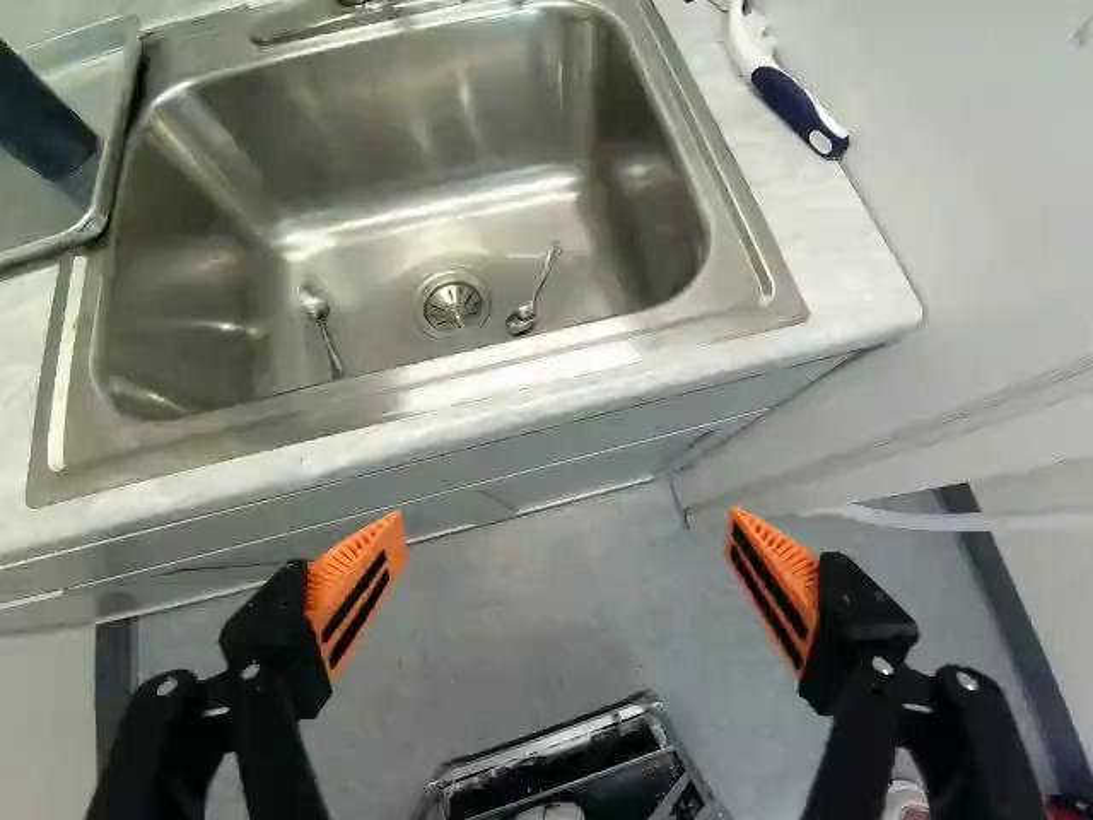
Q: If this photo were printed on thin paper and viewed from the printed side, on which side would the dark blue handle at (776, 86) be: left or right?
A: right
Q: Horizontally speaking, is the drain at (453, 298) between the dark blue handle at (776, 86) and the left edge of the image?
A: yes
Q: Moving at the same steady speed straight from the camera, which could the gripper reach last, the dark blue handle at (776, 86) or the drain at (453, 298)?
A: the drain
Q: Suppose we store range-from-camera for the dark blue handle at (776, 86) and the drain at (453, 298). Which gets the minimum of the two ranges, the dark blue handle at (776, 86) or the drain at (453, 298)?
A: the dark blue handle
